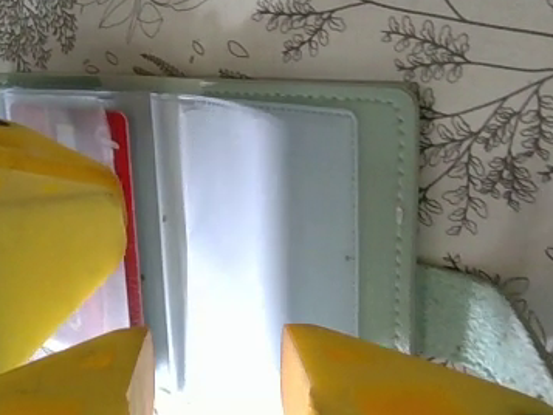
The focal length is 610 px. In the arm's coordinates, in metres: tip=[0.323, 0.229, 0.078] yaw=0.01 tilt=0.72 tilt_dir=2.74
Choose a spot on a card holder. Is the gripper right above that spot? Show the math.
Card holder: pixel (284, 203)
Going straight down, the gripper lands at: (373, 245)
Error right in the image ~ -0.024 m
Error up in the image ~ 0.005 m
Image right, in the arm's axes = (cos(yaw), sin(yaw)) = (cos(0.01), sin(0.01)) = (1.000, 0.010)
Image up, in the arm's axes = (-sin(yaw), cos(yaw)) = (-0.010, 1.000)
Move = error right * image right + error up * image up = -0.024 * (1.000, 0.010) + 0.005 * (-0.010, 1.000) = (-0.024, 0.005) m
New position = tip + move = (0.323, 0.229) + (-0.024, 0.005) = (0.299, 0.234) m
Length of the move = sqrt((-0.024)**2 + 0.005**2) = 0.025 m
Lined up (within 0.02 m)? 0.025 >= 0.02, so no
